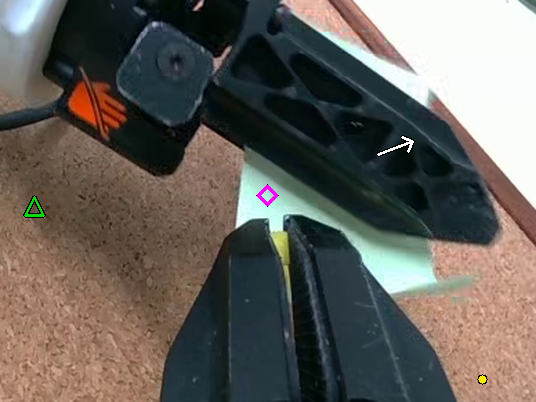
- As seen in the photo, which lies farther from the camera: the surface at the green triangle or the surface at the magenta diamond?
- the surface at the green triangle
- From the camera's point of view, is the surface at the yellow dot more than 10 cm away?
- yes
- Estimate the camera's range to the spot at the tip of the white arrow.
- 11.5 cm
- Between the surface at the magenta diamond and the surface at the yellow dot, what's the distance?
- 12.7 cm
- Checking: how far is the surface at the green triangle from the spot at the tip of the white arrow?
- 11.4 cm
